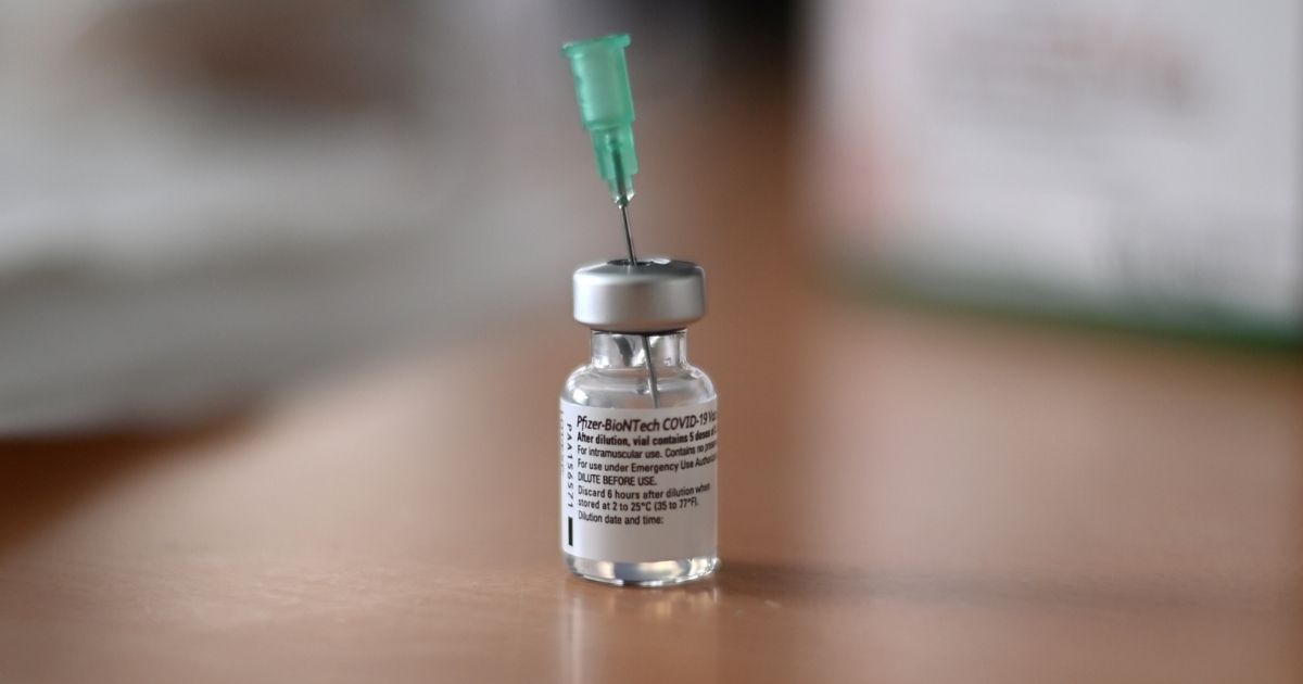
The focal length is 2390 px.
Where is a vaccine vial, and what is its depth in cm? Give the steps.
Pixel: (639, 431)
Opposite edges: (639, 262), (639, 585)
Size in pixels = 585 - 262 = 323 px
Real size ≈ 3.3 cm
Distance = focal length × real size / size in pixels = 2390 × 3.3 / 323 = 24.4 cm
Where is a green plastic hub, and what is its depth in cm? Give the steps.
Pixel: (606, 109)
Opposite edges: (593, 38), (624, 204)
Size in pixels = √((624 - 593)² + (204 - 38)²) = 169 px
Real size ≈ 1.7 cm
Distance = focal length × real size / size in pixels = 2390 × 1.7 / 169 = 24.0 cm
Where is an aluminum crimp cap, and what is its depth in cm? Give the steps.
Pixel: (640, 294)
Opposite edges: (574, 298), (705, 293)
Size in pixels = √((705 - 574)² + (298 - 293)²) = 131 px
Real size ≈ 1.3 cm
Distance = focal length × real size / size in pixels = 2390 × 1.3 / 131 = 23.7 cm
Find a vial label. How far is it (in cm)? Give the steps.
Pixel: (639, 482)
Opposite edges: (561, 513), (716, 451)
Size in pixels = √((716 - 561)² + (513 - 451)²) = 167 px
Real size ≈ 1.7 cm
Distance = focal length × real size / size in pixels = 2390 × 1.7 / 167 = 24.3 cm
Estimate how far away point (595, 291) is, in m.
0.238
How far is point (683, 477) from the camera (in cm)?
24.1
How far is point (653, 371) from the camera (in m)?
0.243
